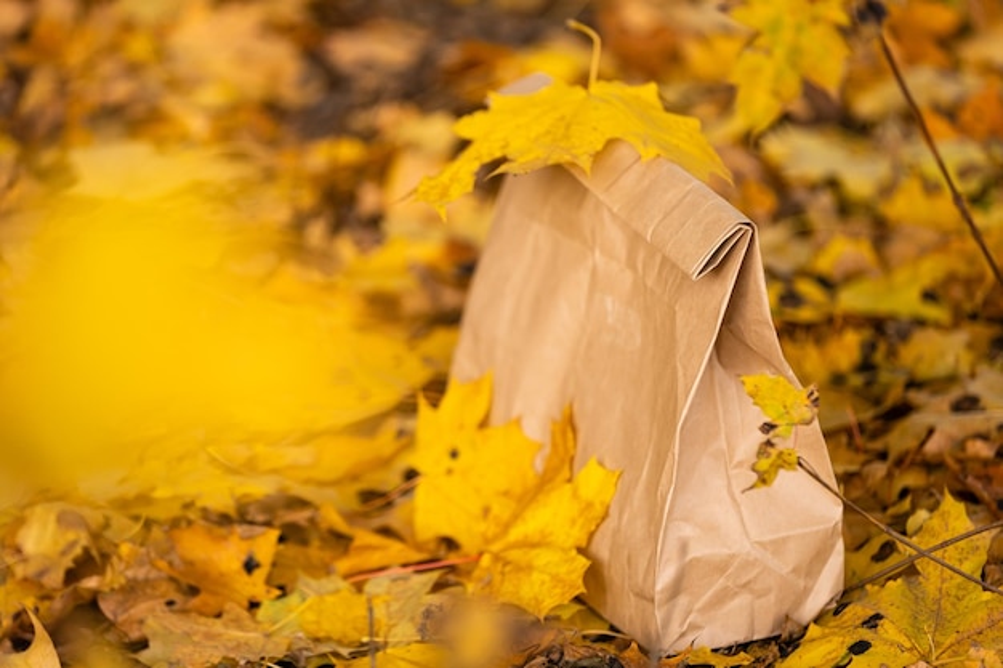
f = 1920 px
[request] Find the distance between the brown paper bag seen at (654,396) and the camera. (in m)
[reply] The depth is 0.903 m.
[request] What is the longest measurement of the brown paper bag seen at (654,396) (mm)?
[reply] 238 mm end to end.
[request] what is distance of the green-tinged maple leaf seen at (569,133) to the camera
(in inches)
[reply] Approximately 36.9 in.
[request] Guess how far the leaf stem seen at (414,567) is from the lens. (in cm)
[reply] Estimated at 99.3 cm.
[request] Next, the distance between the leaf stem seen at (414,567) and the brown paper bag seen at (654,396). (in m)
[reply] About 0.174 m.
